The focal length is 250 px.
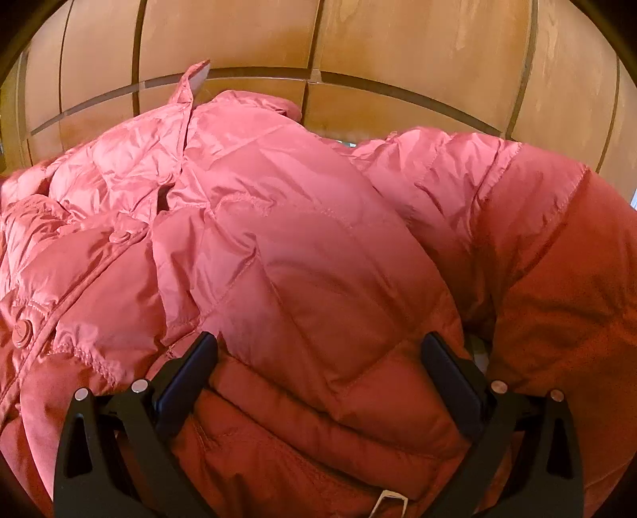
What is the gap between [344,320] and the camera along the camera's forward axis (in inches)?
3.90

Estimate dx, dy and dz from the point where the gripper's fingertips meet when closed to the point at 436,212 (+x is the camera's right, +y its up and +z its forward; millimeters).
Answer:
(81, 74, 21)

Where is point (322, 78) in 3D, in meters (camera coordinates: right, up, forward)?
(0.011, 0.312, 0.317)

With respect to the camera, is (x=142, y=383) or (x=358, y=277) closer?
(x=142, y=383)

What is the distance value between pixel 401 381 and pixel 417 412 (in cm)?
1.5

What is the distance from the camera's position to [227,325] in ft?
0.346

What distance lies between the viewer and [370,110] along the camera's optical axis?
0.352 m

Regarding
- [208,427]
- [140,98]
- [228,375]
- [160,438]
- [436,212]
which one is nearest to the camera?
[160,438]

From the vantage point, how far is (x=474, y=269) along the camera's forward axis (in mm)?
143

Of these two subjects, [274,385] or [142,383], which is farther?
[274,385]

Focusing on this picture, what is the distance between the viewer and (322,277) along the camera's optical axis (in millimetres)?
107

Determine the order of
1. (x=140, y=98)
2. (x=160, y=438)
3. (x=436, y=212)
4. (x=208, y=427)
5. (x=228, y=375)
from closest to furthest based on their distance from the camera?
(x=160, y=438)
(x=208, y=427)
(x=228, y=375)
(x=436, y=212)
(x=140, y=98)

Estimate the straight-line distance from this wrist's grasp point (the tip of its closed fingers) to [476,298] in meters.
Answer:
0.109

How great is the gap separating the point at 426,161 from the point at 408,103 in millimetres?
273

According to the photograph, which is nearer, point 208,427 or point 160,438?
point 160,438

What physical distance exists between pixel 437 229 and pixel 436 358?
0.306 ft

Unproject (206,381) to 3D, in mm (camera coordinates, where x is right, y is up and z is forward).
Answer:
(-45, -47, 88)

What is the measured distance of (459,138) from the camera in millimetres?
153

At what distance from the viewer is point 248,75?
12.51 inches

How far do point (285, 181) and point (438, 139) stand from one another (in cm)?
13.1

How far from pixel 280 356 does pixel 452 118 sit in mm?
466

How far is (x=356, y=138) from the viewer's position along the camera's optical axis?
39.3cm

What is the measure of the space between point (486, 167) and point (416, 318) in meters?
0.126

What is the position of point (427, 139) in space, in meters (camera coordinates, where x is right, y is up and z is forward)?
(0.091, 0.105, 0.165)

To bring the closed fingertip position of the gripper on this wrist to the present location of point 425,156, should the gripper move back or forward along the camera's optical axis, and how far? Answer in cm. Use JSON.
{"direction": "forward", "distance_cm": 3.2}

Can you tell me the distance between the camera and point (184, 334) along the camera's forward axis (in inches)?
4.63

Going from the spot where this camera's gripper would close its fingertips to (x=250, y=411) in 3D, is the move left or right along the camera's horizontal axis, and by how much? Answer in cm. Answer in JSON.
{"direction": "left", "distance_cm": 2.7}
